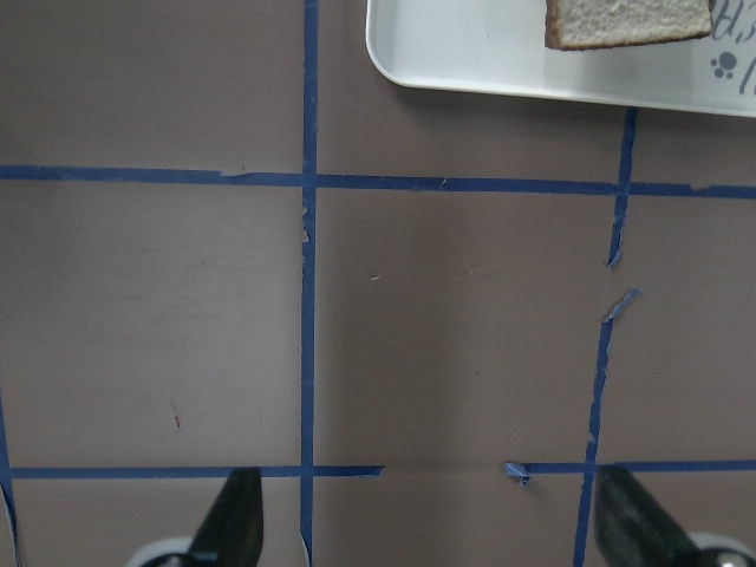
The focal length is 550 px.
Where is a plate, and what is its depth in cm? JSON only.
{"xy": [476, 46], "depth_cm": 42.8}
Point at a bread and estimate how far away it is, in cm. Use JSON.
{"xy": [579, 24], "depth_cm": 36.6}
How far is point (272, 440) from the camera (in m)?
0.475
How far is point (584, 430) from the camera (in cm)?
49.0
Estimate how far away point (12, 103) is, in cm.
41.7
